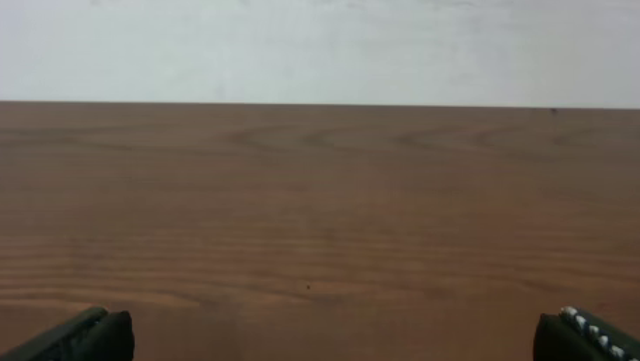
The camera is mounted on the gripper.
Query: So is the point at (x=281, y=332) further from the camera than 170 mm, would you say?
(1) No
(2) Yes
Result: (2)
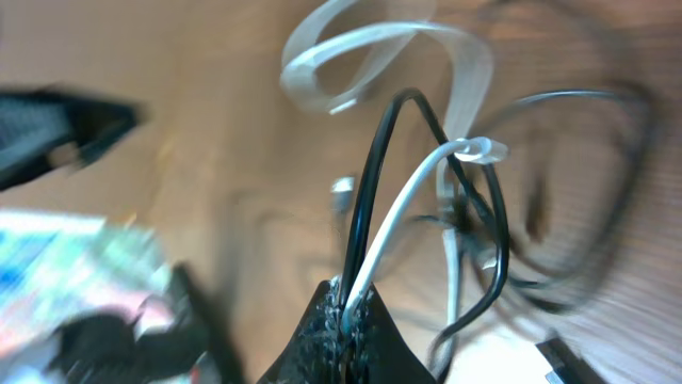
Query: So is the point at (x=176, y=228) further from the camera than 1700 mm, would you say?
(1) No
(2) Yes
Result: (1)
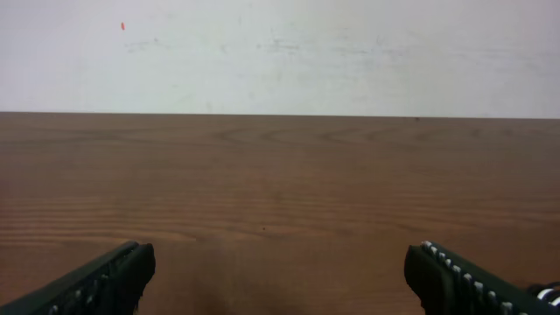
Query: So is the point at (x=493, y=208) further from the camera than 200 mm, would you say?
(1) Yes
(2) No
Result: (1)
